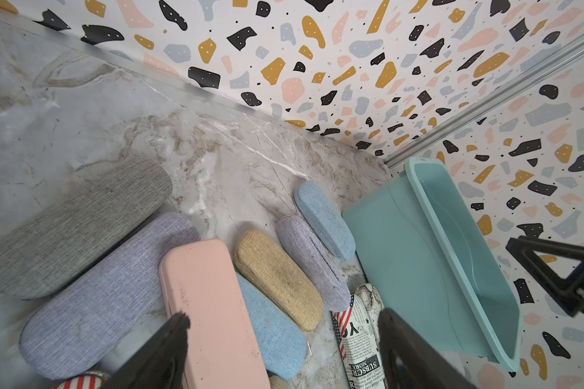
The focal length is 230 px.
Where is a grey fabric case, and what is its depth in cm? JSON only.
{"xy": [38, 258], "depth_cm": 18.4}
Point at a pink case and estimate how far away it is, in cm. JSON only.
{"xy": [202, 292], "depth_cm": 22.3}
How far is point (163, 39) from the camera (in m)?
0.347
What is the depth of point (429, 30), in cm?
41.6
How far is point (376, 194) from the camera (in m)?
0.430
